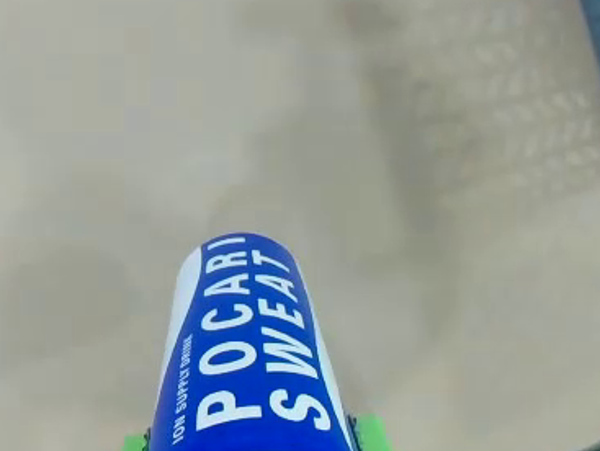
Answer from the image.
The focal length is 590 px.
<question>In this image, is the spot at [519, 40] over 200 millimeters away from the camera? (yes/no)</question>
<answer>Yes</answer>
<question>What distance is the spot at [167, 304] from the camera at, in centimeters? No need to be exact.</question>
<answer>31 centimeters</answer>
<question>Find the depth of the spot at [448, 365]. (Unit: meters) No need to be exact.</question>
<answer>0.34 meters</answer>
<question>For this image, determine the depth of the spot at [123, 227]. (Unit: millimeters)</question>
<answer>301 millimeters</answer>
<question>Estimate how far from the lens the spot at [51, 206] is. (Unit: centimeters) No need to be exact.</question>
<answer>29 centimeters</answer>
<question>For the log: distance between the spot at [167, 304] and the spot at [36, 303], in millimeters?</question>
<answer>75 millimeters</answer>
